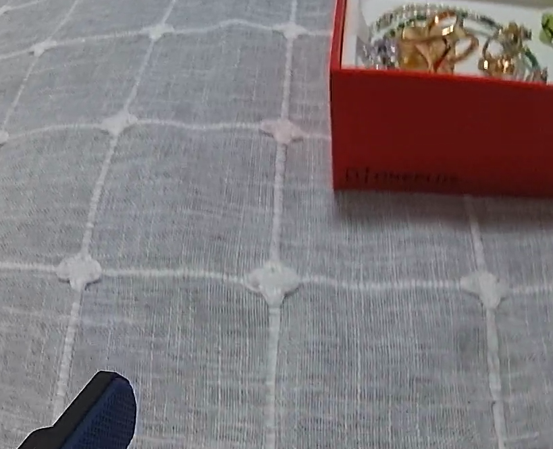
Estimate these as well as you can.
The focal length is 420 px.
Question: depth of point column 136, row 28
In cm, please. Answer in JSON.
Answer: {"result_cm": 25.1}

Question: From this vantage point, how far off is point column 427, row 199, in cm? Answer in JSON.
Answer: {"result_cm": 17.5}

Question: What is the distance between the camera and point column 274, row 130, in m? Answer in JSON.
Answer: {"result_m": 0.200}

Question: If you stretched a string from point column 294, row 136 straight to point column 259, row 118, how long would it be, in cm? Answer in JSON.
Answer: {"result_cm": 1.8}

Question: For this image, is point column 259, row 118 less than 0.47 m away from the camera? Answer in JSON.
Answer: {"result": true}

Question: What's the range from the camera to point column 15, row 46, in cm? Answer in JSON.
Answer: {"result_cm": 26.2}

